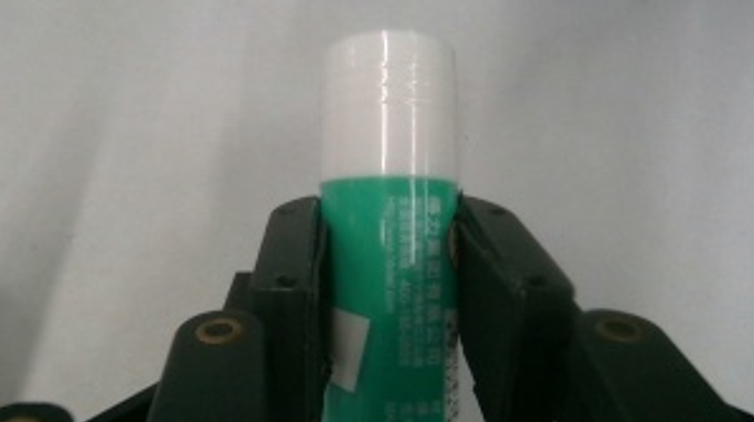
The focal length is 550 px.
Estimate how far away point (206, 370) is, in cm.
6.2
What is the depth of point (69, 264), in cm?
13.7
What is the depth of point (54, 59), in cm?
14.8
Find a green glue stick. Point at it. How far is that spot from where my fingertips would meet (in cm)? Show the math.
Where the fingertips would meet: at (381, 243), depth ≈ 11.2 cm
Green glue stick: at (388, 168), depth ≈ 8.0 cm
Forward = object depth - fingertip depth = 8.0 - 11.2 = -3.2 cm
Right of the fingertips ≈ -0.2 cm
Down from the fingertips ≈ -1.3 cm
Distance = sqrt(forward^2 + right^2 + down^2) = sqrt((-3.2)^2 + (-0.2)^2 + (-1.3)^2) = 3.5 cm
